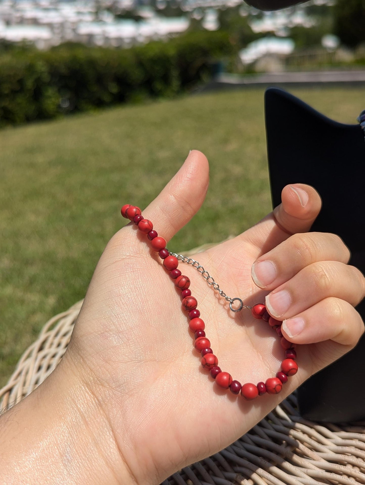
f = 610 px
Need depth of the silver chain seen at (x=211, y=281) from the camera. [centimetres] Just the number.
29.3
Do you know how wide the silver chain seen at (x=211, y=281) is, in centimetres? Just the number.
0.4
